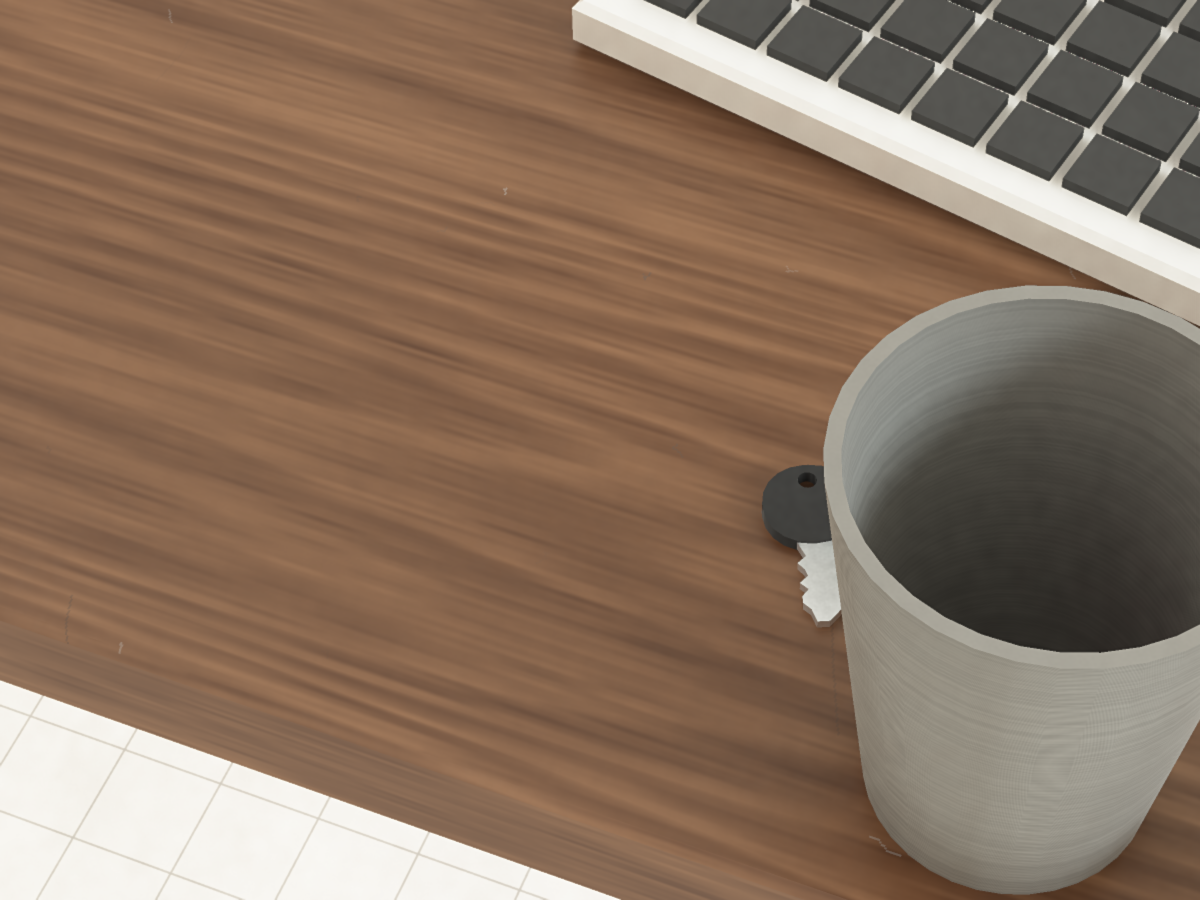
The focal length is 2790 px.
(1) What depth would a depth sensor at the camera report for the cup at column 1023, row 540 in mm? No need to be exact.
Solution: 532 millimeters
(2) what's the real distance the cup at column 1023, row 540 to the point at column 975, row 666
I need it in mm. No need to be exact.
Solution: 87 millimeters
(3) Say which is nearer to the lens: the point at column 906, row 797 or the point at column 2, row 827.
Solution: the point at column 906, row 797
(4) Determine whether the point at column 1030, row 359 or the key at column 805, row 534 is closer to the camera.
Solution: the point at column 1030, row 359
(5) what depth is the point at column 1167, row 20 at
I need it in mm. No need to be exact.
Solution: 642 millimeters
